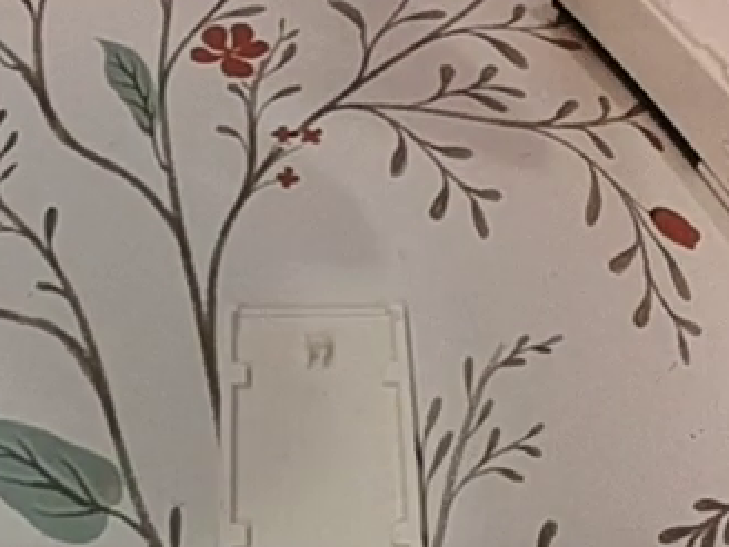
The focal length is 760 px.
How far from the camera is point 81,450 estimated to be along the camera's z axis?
10.7 cm

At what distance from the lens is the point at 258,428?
0.370ft

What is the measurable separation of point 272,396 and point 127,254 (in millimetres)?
36

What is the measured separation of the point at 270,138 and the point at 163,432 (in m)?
0.059

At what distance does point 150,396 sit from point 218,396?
0.035ft

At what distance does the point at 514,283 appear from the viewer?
131 mm

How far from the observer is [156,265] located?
124 millimetres

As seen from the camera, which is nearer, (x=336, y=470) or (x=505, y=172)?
(x=336, y=470)

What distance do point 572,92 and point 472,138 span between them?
0.029m

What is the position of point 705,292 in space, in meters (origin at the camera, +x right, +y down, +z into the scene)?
(0.066, 0.002, 0.136)

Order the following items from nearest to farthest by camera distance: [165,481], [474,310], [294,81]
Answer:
[165,481] → [474,310] → [294,81]

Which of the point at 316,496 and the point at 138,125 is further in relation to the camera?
the point at 138,125

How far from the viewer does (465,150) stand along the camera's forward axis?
0.475 ft

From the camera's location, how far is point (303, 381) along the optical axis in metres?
0.117

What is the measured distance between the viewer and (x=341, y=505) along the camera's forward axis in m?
0.108

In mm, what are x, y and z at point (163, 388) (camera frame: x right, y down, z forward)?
(-31, 18, 114)

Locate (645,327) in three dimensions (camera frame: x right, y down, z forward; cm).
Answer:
(5.1, 0.9, 13.1)

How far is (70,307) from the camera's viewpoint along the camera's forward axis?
0.389 feet

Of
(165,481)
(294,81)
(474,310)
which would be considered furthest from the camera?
(294,81)

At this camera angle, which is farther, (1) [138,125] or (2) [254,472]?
(1) [138,125]

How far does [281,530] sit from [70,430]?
0.036 meters

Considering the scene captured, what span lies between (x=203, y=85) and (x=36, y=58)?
38 mm

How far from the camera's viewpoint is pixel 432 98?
0.151 m
